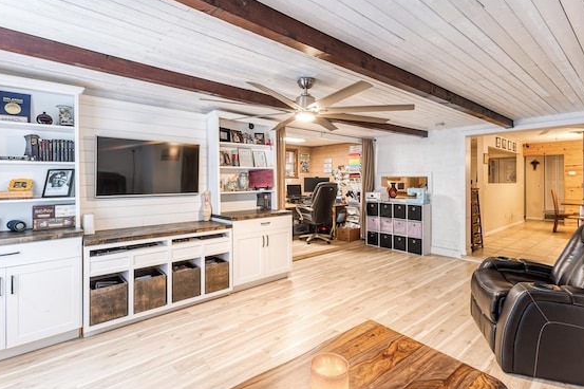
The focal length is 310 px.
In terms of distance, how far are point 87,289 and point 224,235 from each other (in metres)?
1.40

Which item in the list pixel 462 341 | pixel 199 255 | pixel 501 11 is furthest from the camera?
pixel 199 255

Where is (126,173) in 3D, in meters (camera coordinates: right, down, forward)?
(-1.77, -0.22, 3.33)

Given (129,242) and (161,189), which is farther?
(161,189)

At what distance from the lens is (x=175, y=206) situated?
3.82m

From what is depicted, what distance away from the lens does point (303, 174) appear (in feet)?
27.3

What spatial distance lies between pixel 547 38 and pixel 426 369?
2286mm

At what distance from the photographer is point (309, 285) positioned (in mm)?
3976

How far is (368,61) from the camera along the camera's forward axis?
2.31 m

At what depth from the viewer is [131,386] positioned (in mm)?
2115

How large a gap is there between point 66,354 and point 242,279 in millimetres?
1773

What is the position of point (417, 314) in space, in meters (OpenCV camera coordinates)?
(1.26, 1.20, 3.15)

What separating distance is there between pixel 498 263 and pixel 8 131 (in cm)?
460

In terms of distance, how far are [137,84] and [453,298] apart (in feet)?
13.3

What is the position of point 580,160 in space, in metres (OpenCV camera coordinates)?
(7.55, -0.91, 8.03)

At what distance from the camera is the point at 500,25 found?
1.92 metres

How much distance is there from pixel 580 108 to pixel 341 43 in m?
3.98

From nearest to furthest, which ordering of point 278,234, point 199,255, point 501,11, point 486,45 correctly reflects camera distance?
point 501,11 → point 486,45 → point 199,255 → point 278,234

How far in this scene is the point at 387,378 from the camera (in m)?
1.35

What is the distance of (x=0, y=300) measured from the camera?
237cm

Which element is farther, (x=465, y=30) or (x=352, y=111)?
(x=352, y=111)

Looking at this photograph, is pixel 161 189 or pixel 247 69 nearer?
pixel 247 69

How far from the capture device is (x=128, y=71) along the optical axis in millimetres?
2487
